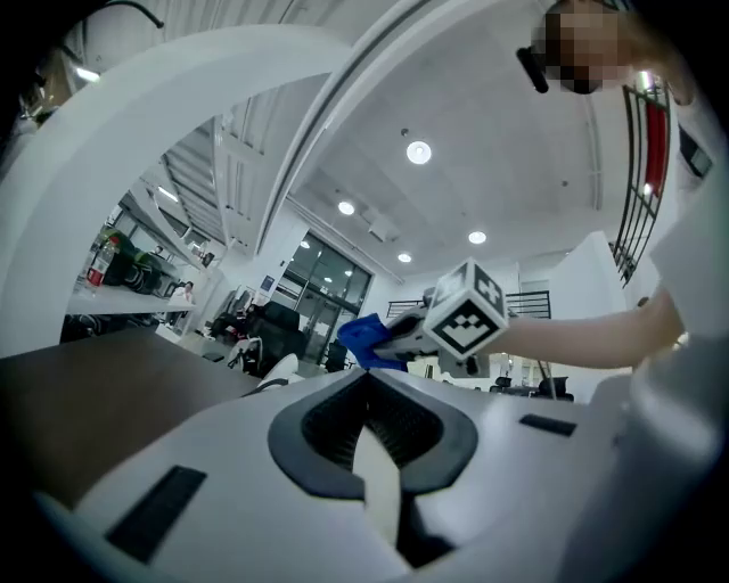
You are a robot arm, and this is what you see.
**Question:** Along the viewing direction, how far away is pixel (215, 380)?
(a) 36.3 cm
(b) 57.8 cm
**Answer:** a

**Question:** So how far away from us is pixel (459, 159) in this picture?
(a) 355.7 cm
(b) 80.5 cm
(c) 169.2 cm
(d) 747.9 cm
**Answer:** a

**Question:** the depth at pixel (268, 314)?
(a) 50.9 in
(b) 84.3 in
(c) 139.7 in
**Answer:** a

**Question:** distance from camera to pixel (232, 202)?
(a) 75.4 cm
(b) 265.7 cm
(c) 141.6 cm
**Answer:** b

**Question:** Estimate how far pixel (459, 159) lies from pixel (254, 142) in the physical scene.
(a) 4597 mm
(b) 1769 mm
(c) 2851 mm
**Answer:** a

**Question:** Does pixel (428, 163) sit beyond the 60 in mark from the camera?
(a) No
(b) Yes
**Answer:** b

